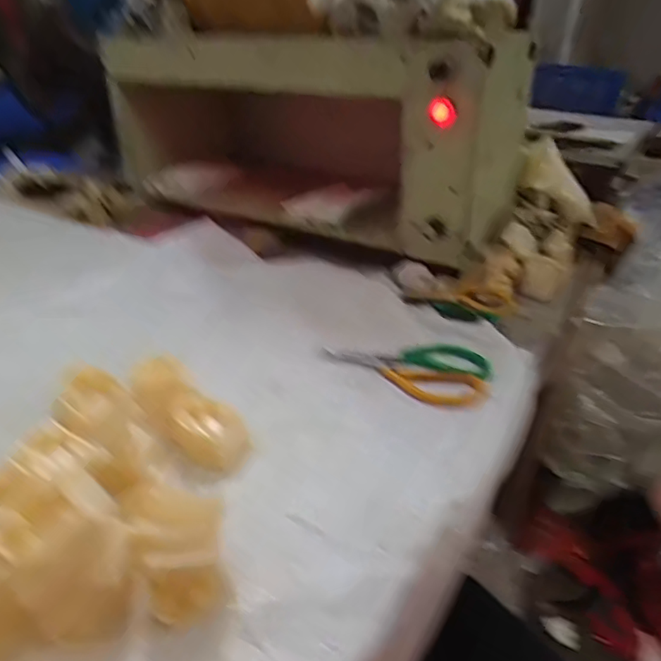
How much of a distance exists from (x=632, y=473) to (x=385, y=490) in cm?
84.7

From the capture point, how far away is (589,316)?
3.619 ft

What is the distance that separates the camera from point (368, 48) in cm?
72.3

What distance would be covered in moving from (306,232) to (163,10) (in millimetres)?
442

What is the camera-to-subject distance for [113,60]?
998 mm

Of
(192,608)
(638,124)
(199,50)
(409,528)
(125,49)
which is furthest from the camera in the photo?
(638,124)

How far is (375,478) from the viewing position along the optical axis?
49.3 cm

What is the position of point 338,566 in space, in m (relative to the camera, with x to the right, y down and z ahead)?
(0.006, 0.174, 0.417)

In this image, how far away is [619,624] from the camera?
43.82 inches

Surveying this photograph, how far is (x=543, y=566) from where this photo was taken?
3.945 ft

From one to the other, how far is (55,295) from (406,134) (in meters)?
0.524

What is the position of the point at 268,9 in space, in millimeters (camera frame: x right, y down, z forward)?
(-89, -456, 800)

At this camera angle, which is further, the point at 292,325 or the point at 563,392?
the point at 563,392

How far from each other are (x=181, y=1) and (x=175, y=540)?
2.875 feet

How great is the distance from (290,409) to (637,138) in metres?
1.532

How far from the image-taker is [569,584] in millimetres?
1179

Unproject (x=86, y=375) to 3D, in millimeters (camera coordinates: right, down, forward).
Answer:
(-194, 36, 449)

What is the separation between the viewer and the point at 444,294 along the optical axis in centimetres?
76.4

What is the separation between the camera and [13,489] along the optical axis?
0.383 metres

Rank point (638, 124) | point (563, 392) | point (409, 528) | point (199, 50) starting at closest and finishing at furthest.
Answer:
point (409, 528), point (199, 50), point (563, 392), point (638, 124)

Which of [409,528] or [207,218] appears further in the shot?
[207,218]

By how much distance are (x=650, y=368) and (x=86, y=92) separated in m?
1.594

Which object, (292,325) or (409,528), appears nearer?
(409,528)
